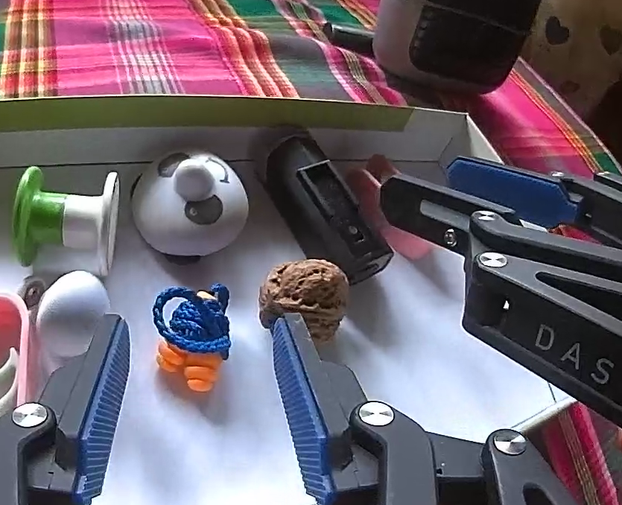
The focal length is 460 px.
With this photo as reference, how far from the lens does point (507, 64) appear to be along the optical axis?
292 mm

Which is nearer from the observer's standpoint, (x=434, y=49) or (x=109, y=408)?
(x=109, y=408)

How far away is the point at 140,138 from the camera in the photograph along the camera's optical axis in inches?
6.53

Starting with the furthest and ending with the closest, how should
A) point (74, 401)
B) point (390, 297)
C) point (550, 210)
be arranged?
point (390, 297) → point (550, 210) → point (74, 401)

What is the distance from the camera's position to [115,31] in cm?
22.7

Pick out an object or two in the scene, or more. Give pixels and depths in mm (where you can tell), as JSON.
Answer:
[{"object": "tray", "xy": [170, 112], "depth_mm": 162}, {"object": "blue cord charm", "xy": [192, 329]}]

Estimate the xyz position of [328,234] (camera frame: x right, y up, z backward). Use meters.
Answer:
(0.006, 0.006, -0.167)

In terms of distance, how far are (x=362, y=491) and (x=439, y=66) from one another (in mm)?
275

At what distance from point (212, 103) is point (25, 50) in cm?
13.1

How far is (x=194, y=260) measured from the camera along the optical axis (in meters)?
0.161

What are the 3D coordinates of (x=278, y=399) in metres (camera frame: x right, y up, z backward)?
(-0.009, -0.047, -0.143)

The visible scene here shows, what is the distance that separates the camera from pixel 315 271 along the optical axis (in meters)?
0.140

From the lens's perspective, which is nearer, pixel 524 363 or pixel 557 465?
pixel 524 363

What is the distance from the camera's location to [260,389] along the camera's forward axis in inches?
5.63

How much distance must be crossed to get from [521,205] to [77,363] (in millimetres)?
159

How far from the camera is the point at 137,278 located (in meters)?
0.149

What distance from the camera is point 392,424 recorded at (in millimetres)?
82

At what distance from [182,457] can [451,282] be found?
0.435ft
